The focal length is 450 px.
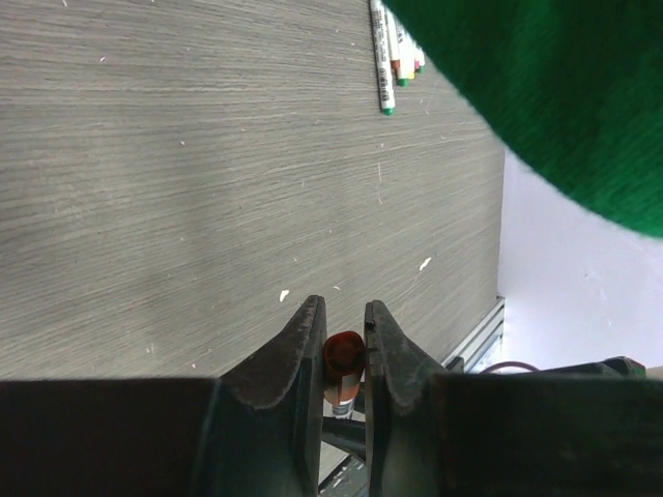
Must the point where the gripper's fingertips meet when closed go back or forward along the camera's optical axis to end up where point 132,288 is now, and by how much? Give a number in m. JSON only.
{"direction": "forward", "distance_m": 0.085}

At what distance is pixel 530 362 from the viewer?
2.611 feet

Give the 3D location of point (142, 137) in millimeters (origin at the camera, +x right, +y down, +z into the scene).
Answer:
(-95, -56, 229)

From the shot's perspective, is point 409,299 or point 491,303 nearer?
point 409,299

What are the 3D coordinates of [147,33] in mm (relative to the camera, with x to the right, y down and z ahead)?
(-90, -106, 223)

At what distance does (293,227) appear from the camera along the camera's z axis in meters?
0.327

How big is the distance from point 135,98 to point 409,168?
29.0cm

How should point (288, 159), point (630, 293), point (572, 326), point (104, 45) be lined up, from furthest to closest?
point (572, 326) > point (630, 293) > point (288, 159) > point (104, 45)

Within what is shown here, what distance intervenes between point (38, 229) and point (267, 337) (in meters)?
0.164

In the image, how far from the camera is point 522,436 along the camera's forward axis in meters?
0.031

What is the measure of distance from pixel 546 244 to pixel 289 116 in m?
0.560

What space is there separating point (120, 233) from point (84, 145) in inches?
1.75

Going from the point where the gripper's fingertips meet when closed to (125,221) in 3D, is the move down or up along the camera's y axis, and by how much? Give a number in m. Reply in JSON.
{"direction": "up", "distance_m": 0.033}

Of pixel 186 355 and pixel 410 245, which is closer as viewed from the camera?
pixel 186 355

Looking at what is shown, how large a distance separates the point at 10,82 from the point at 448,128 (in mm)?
429

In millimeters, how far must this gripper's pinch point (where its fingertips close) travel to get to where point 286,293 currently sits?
185

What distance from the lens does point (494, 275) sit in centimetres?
73.8

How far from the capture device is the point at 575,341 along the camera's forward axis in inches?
28.91

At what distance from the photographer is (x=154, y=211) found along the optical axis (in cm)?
23.9

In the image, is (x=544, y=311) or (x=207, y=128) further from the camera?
(x=544, y=311)

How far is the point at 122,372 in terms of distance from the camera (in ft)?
0.776

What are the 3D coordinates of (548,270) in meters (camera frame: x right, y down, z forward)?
(0.360, 0.037, 0.726)

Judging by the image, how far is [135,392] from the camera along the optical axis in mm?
35

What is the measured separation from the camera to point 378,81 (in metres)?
0.388

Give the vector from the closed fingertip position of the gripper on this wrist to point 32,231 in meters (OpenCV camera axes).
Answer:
(-0.131, -0.026, 0.046)

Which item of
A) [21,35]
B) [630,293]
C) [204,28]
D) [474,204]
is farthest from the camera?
[630,293]

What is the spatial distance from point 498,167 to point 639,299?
11.48 inches
